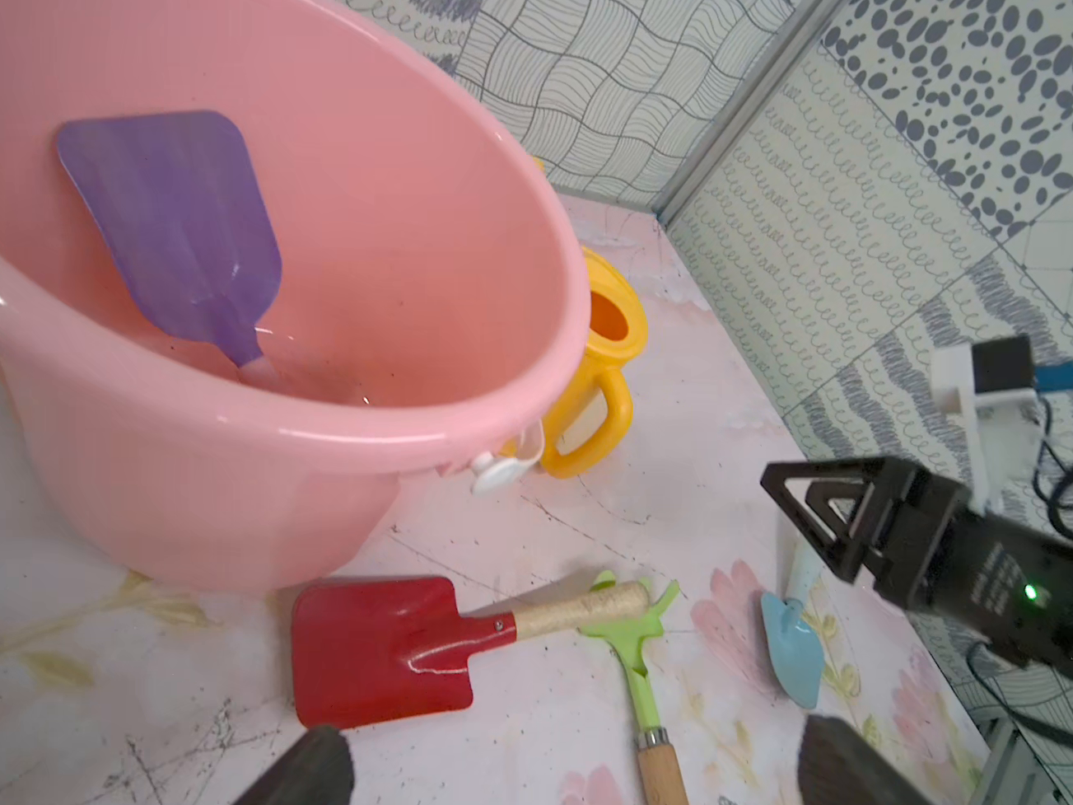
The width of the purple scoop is 0.07 metres.
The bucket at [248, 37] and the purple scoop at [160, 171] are 0.06 metres apart.
